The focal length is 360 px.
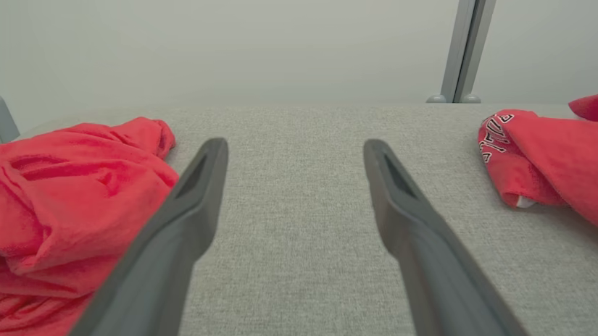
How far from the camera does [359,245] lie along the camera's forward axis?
239mm

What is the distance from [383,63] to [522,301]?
0.547m

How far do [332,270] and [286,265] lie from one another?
0.093ft

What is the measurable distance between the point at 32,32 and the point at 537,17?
97.4 cm

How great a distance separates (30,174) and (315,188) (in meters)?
0.203

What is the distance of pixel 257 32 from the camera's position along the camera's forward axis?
0.652m

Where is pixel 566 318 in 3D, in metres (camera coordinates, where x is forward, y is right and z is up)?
(0.194, 0.144, -0.082)

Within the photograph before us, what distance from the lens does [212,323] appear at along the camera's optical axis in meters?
0.204

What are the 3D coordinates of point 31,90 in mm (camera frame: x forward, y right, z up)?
(759, -587, 170)

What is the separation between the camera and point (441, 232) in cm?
7.4

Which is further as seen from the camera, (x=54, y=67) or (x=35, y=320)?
(x=54, y=67)

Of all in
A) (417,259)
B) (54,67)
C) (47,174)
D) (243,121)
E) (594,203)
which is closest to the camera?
(417,259)

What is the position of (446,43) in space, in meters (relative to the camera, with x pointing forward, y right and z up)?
(0.641, 0.281, 0.235)

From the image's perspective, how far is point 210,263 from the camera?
232mm

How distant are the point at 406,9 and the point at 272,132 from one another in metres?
0.416

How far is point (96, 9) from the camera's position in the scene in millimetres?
643

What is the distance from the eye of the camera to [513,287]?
8.24 inches

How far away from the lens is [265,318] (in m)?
0.204

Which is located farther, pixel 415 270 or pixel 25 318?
pixel 25 318

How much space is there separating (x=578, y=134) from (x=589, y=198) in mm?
48

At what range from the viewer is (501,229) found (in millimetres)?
243

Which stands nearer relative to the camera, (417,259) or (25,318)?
(417,259)

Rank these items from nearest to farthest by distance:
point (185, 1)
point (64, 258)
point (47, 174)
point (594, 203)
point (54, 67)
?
1. point (64, 258)
2. point (594, 203)
3. point (47, 174)
4. point (185, 1)
5. point (54, 67)
